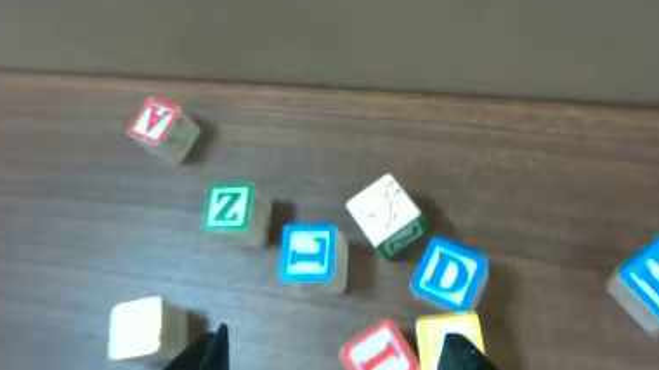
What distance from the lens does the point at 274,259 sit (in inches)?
13.29

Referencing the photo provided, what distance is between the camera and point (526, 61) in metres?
0.302

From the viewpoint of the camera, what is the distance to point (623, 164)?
0.999ft

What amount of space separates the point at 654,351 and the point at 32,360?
35.0 centimetres

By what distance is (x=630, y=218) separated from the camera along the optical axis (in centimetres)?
29.3

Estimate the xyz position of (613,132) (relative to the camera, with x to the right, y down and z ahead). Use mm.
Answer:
(160, -29, 313)

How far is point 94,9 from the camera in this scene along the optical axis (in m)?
0.351

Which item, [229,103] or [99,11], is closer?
[99,11]

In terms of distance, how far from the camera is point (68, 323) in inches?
14.06

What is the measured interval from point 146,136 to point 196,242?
0.076 metres

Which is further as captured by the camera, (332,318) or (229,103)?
(229,103)

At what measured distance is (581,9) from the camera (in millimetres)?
256

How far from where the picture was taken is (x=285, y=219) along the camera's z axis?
1.135 ft

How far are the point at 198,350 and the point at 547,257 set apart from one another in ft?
0.825

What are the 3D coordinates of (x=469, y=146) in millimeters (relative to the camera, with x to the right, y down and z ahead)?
(83, -23, 333)

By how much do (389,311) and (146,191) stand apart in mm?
184

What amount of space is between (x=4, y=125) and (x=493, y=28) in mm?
380

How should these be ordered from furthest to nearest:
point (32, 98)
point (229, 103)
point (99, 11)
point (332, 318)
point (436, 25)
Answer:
1. point (32, 98)
2. point (229, 103)
3. point (99, 11)
4. point (332, 318)
5. point (436, 25)

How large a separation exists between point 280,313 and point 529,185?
0.518ft

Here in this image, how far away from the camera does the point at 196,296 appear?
342 millimetres

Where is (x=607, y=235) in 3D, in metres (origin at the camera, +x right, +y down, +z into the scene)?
(0.145, 0.026, 0.293)

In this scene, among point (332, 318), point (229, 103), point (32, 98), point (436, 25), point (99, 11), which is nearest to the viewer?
point (436, 25)

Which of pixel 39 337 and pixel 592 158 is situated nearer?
pixel 592 158
